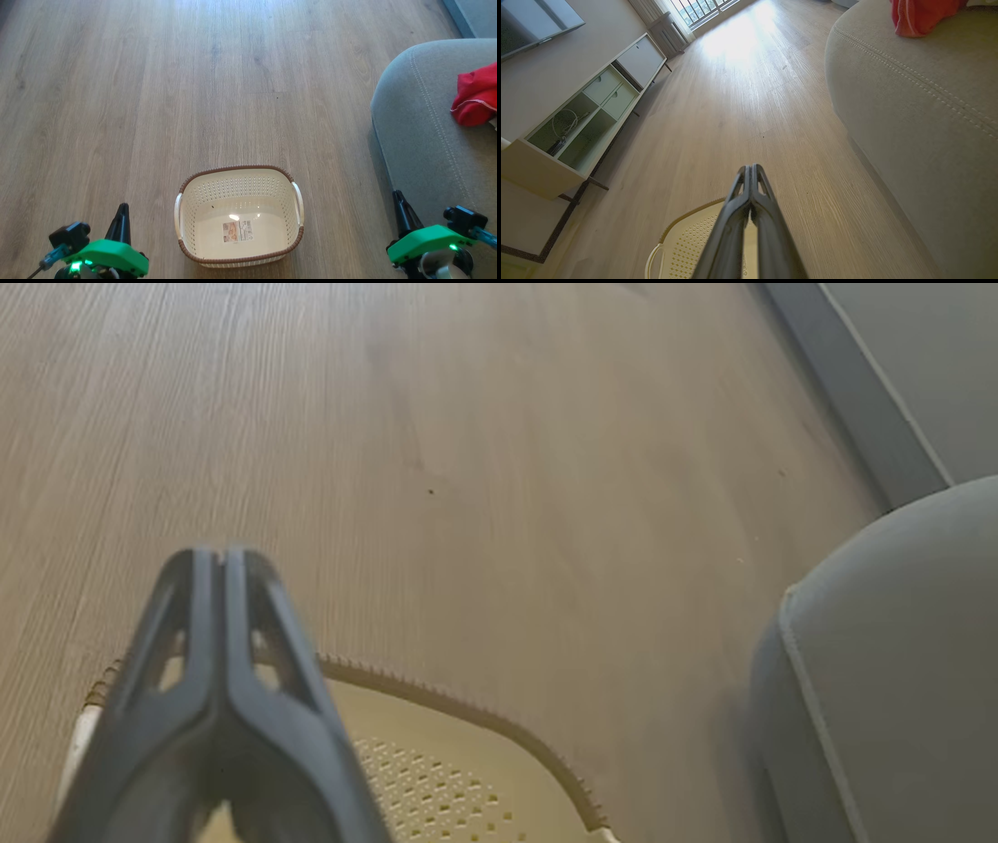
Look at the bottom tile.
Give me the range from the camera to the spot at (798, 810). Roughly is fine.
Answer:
about 79 cm
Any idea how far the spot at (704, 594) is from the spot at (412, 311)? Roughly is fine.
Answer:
about 46 cm
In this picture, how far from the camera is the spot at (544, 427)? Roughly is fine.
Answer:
about 107 cm
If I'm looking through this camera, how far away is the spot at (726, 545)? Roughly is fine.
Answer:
about 112 cm
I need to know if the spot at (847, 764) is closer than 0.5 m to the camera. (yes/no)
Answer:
no
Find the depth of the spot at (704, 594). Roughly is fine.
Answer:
about 103 cm
